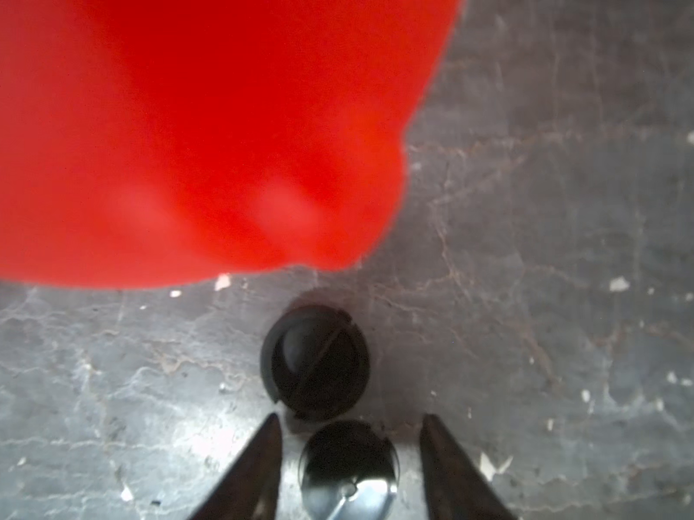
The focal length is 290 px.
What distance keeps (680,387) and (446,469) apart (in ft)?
0.336

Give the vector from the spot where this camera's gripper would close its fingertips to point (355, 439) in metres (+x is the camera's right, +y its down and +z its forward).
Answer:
(-0.001, 0.004, 0.001)

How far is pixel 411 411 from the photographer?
0.102 m

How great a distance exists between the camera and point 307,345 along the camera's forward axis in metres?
0.097

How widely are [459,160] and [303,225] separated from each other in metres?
0.057

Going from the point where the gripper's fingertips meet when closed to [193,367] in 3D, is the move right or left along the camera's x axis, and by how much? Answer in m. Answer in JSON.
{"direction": "left", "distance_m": 0.056}

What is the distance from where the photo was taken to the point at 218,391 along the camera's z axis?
0.333ft

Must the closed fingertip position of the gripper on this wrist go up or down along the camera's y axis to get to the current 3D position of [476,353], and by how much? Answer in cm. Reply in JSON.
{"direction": "up", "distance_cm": 2.0}

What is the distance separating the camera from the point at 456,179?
0.322 ft

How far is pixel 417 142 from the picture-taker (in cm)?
9.8

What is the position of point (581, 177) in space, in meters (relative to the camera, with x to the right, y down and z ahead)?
(0.081, -0.027, 0.098)

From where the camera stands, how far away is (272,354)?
0.095 metres

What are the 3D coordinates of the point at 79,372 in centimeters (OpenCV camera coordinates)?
(-9.0, 3.6, 10.1)

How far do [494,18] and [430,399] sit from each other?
0.123 metres

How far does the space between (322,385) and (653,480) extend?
0.126 meters

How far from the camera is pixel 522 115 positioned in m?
0.097

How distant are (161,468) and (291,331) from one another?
0.065 meters

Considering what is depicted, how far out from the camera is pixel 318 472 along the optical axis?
0.094 metres

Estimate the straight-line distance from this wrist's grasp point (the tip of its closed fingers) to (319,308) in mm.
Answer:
38

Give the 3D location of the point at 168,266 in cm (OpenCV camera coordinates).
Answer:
(-5.9, 0.2, 9.9)

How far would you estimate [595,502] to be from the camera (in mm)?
103

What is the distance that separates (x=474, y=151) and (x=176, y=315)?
113mm
